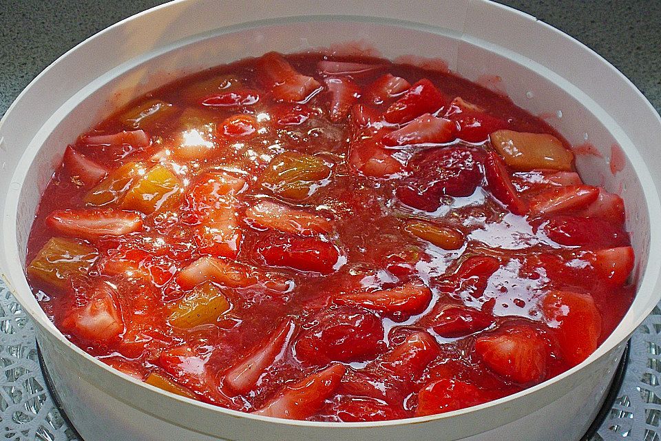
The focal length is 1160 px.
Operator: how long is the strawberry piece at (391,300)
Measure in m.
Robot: 0.032m
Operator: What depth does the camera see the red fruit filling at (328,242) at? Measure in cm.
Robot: 40.3cm
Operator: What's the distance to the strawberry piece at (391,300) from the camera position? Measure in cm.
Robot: 38.2cm
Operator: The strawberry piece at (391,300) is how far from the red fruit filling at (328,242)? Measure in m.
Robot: 0.035m
